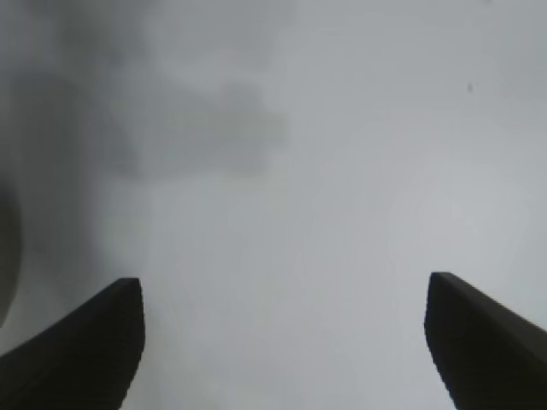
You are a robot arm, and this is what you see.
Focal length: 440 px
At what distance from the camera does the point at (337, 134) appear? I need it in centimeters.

31.4

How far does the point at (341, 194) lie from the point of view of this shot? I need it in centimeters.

32.0

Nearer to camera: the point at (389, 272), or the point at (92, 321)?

point at (92, 321)

